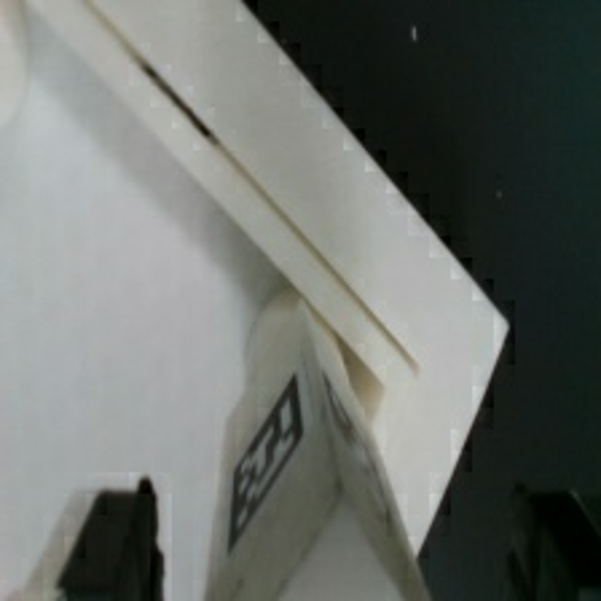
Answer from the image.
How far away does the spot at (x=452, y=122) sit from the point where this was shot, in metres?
0.145 m

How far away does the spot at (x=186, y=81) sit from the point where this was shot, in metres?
0.109 m

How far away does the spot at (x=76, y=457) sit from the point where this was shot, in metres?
0.145 m

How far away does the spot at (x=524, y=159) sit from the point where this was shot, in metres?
0.149 m

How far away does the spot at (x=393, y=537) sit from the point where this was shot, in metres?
0.076 m

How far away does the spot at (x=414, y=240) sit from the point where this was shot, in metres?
0.119 m

